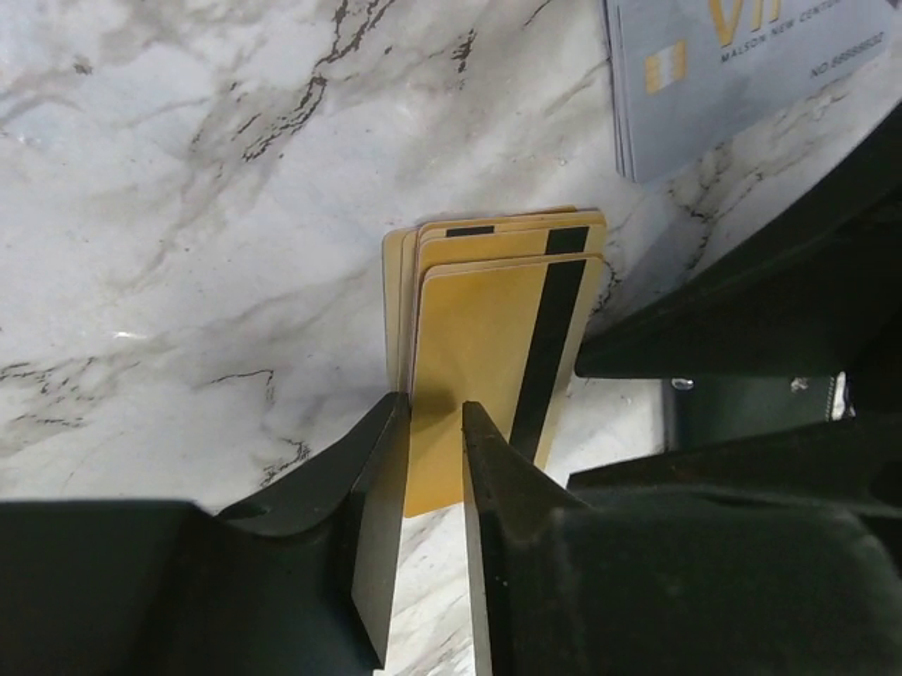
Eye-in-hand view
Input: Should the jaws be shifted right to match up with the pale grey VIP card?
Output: yes
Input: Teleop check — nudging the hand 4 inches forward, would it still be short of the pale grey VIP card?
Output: no
